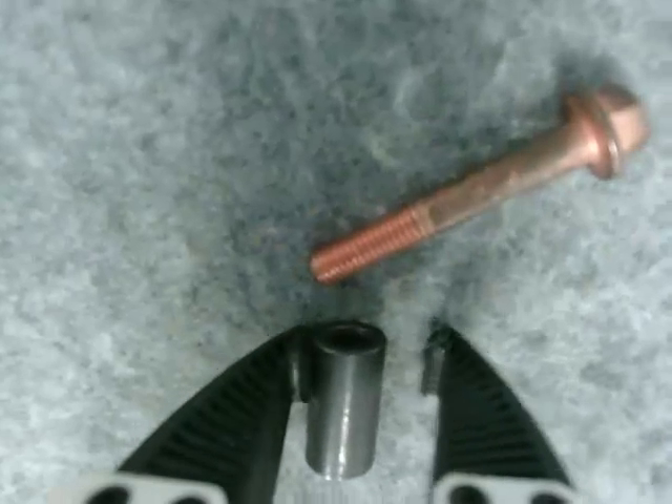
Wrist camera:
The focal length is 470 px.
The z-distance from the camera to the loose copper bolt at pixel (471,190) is 103 millimeters.
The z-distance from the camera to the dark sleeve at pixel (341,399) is 105 millimeters.
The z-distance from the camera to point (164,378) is 121 millimeters.
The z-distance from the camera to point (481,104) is 101 millimeters.
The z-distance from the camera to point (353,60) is 97 millimeters.
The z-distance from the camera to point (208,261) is 111 millimeters.
